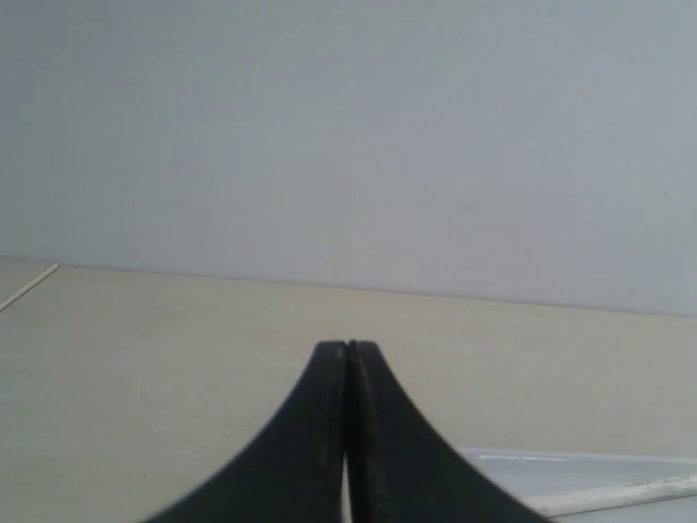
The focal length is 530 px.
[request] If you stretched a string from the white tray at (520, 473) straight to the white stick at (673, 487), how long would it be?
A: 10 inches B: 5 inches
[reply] B
